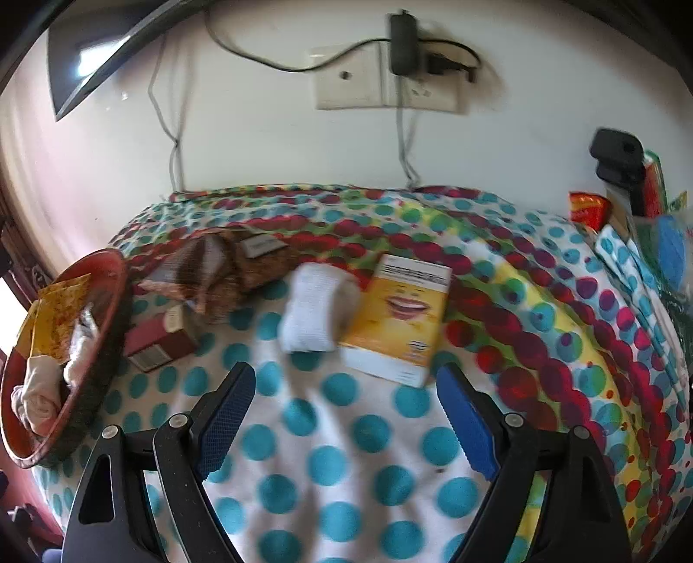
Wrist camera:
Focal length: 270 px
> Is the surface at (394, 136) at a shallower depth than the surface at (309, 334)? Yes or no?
No.
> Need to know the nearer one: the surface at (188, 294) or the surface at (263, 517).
The surface at (263, 517).
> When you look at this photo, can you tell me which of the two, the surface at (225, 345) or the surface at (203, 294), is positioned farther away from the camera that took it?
The surface at (225, 345).
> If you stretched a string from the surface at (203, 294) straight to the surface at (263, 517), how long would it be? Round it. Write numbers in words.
Fourteen centimetres.
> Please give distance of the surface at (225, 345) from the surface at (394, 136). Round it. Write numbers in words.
Twenty-nine centimetres.
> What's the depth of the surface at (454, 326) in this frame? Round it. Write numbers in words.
Eighteen centimetres.
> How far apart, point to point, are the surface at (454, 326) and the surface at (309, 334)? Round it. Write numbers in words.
Ten centimetres.
